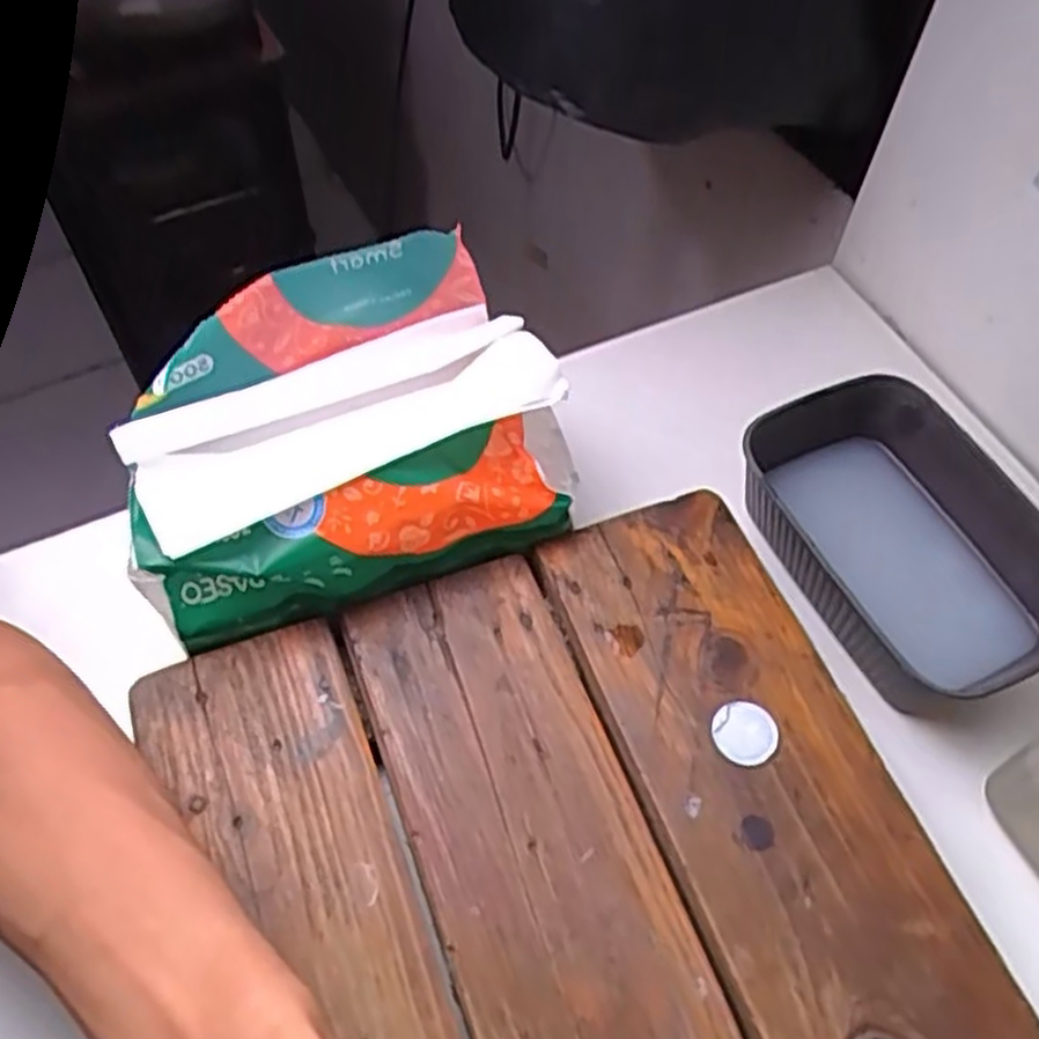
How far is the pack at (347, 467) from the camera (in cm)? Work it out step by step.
Edge pixels: (128, 521), (566, 382)
Actual size ≈ 20.8 cm
Size in the image = √((566 - 128)² + (521 - 382)²) = 460 px
Focal length ≈ 910 px
Depth = focal length × actual size / size in the image = 910 × 20.8 / 460 = 41.1 cm
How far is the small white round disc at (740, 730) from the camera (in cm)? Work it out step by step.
Edge pixels: (710, 733), (779, 733)
Actual size ≈ 2.9 cm
Size in the image = 779 - 710 = 69 px
Depth = focal length × actual size / size in the image = 910 × 2.9 / 69 = 38.2 cm
